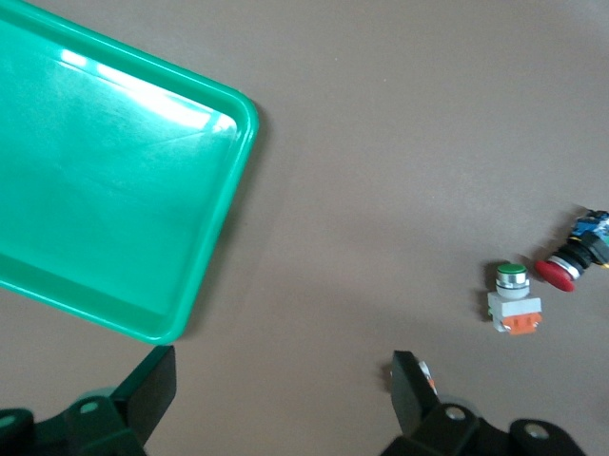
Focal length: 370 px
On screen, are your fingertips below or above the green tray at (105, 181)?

Below.

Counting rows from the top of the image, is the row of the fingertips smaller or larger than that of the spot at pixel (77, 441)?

Smaller.

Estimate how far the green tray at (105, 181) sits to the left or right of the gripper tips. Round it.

Left by 7 inches.

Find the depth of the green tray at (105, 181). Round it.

14 inches.

